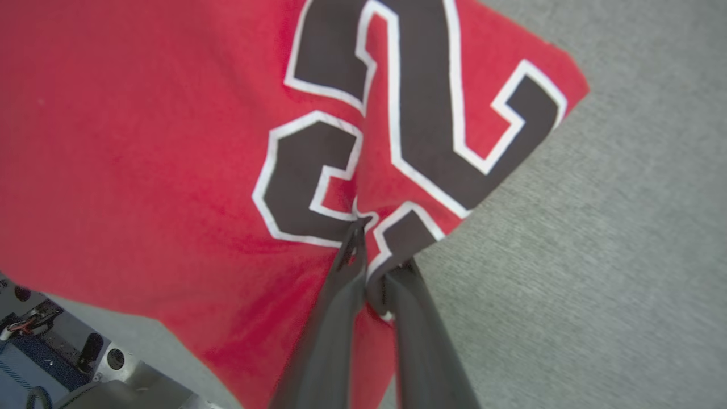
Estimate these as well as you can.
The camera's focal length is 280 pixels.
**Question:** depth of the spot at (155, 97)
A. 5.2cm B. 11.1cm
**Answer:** B

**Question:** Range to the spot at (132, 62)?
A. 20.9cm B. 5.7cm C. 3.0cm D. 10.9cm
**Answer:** D

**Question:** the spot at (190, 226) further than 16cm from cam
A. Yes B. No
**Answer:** B

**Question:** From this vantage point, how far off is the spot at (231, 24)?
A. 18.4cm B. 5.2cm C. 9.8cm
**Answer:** C

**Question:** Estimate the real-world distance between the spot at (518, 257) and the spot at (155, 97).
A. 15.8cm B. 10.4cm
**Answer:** A

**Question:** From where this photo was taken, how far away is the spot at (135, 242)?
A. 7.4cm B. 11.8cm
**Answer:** B

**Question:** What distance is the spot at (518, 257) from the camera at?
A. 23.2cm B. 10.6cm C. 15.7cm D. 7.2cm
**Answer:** B

